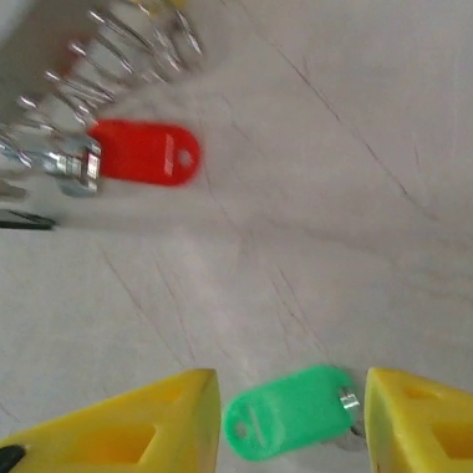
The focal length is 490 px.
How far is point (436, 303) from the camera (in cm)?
14.9
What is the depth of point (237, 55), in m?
0.169
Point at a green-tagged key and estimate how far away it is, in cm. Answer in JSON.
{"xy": [288, 410], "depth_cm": 15.8}
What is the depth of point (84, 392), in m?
0.187
